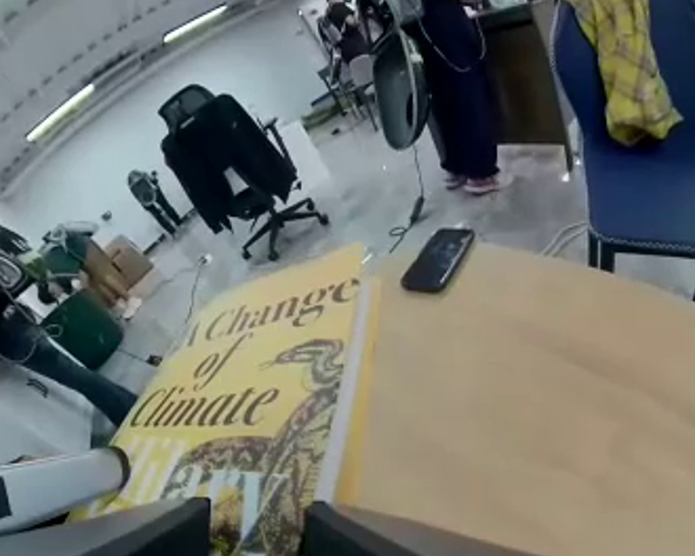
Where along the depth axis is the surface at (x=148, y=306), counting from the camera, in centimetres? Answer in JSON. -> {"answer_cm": 263.1}
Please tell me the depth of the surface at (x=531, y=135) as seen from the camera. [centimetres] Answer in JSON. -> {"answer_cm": 142.4}
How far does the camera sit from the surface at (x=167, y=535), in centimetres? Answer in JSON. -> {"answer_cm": 5.7}
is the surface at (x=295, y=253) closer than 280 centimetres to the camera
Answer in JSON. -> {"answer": true}
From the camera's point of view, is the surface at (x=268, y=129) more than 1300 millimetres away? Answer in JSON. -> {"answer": true}
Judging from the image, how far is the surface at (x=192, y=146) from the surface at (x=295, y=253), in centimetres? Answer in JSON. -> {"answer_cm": 86.1}
